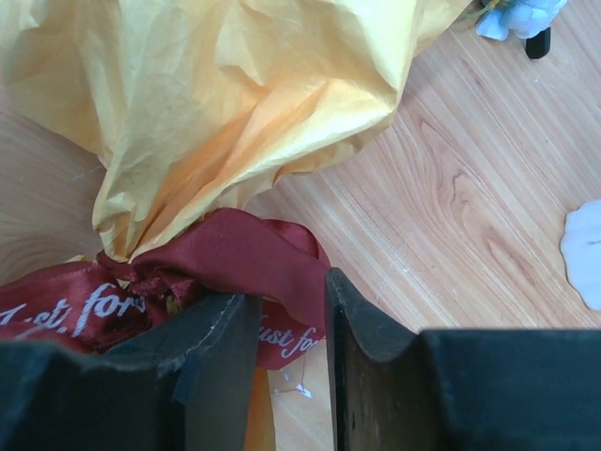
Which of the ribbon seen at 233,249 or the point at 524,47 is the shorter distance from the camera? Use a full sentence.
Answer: Weighing the ribbon seen at 233,249 against the point at 524,47 for camera distance, the nearer is the ribbon seen at 233,249.
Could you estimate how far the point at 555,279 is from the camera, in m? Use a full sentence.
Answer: From where the picture was taken, the point at 555,279 is about 0.267 m away.
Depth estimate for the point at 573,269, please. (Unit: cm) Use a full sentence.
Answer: The point at 573,269 lies at roughly 26.7 cm from the camera.
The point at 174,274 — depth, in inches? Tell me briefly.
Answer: The point at 174,274 sits 4.4 in from the camera.
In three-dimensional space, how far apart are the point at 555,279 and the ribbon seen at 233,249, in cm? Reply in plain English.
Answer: Straight-line distance, the point at 555,279 to the ribbon seen at 233,249: 24.7 cm.
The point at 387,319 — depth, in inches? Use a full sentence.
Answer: Looking through the camera, the point at 387,319 is about 3.6 in away.
